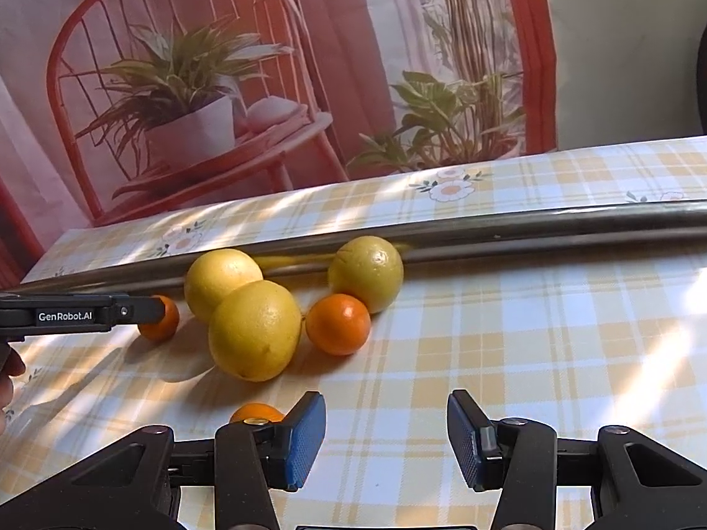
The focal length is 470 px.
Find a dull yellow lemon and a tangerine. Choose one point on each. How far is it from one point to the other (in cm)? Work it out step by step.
Dull yellow lemon: at (368, 268), depth ≈ 26.8 cm
Tangerine: at (337, 324), depth ≈ 25.6 cm
Offset in the image plane ≈ 3.6 cm
Depth offset = 26.8 - 25.6 = 1.2 cm
Distance = √(offset in the image plane² + depth offset²) = √(3.6² + 1.2²) = 3.8 cm
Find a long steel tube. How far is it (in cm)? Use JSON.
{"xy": [688, 220], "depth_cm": 25.5}
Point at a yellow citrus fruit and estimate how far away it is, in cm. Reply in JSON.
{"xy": [215, 273], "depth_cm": 28.6}
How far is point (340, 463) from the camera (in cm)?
22.0
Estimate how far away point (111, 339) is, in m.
0.342
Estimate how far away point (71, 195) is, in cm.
59.3
